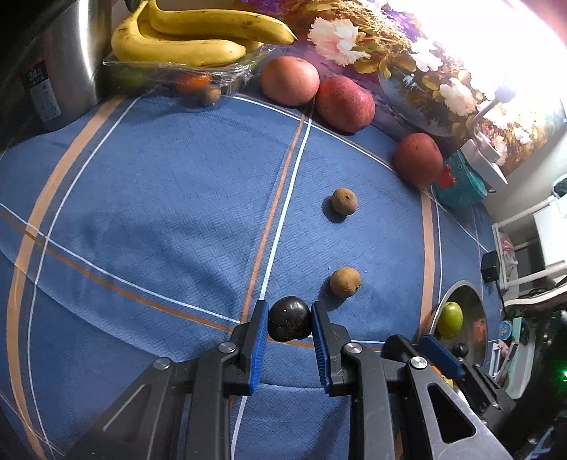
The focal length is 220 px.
Operator: How far back is the point at (257, 269) relative to the dark plum seen at (289, 318), as seen by the camera in inches? Answer in a sentence.
Robot: The gap is 2.2 in.
Operator: what is distance of the point at (238, 173) to the camera
(Unit: inches) Tell me briefly.
Robot: Estimated at 7.2 in.
Operator: please estimate depth for the point at (131, 291)
(Unit: inches) Answer in a sentence.
Robot: I'd say 5.0 in.
